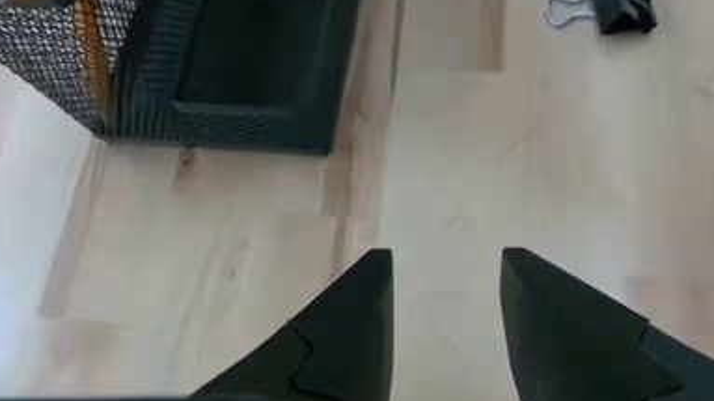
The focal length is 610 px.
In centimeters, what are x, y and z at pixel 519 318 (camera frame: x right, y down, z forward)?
(2.5, 1.8, 9.2)

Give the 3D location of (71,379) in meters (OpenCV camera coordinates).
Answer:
(-0.105, 0.066, 0.231)

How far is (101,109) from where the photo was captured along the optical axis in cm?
25.3

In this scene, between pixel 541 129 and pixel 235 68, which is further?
pixel 235 68

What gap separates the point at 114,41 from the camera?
24.9 cm

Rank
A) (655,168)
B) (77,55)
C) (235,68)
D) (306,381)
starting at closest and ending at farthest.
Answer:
(306,381), (655,168), (77,55), (235,68)

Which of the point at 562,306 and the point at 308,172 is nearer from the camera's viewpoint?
the point at 562,306

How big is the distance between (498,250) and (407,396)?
5.9 cm

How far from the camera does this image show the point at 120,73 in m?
0.253

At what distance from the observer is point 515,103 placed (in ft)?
0.760

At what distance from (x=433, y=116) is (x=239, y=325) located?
0.354 ft

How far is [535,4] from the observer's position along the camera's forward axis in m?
0.245

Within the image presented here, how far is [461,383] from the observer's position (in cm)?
20.1

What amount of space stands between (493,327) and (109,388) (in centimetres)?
14.0

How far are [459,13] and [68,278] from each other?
19.2cm

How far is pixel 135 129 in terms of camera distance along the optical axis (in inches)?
9.94

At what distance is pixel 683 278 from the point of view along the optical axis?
19.6cm

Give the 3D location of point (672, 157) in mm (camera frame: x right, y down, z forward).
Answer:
(114, -15, 211)

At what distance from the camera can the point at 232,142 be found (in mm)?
242

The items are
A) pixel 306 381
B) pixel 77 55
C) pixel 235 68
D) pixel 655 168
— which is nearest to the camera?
pixel 306 381

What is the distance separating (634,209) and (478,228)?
0.055m

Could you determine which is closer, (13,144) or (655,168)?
(655,168)

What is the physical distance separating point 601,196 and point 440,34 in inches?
3.72
